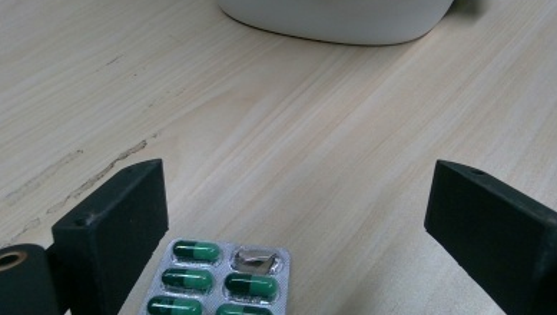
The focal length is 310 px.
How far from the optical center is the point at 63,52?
0.740 ft

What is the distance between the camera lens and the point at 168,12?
0.808 feet

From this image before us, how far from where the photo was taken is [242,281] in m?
0.124

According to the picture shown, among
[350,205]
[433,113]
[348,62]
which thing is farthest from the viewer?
[348,62]

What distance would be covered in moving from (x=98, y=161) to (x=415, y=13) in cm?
20.7

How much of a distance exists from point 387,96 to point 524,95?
7.9cm

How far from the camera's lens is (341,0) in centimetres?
18.4

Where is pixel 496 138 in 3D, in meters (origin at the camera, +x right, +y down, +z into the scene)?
(0.117, -0.010, 0.170)

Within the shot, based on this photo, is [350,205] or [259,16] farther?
[259,16]

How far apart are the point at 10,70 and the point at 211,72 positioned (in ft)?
0.493

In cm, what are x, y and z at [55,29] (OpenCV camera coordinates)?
(-18.1, -10.4, 24.3)

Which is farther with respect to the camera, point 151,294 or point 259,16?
point 259,16

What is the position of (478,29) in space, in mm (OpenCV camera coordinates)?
(140, -90, 219)

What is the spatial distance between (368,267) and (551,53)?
0.619ft

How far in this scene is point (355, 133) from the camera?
0.175m

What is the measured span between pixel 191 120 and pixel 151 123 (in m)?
0.025

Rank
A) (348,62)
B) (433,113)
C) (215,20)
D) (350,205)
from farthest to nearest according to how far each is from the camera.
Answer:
(215,20), (348,62), (433,113), (350,205)

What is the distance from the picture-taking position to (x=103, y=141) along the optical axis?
17.9 cm

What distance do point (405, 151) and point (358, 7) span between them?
0.090 m

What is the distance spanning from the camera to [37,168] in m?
0.171

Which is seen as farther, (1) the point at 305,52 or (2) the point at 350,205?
(1) the point at 305,52

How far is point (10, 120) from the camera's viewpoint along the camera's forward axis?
191mm

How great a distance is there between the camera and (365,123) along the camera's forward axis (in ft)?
0.585
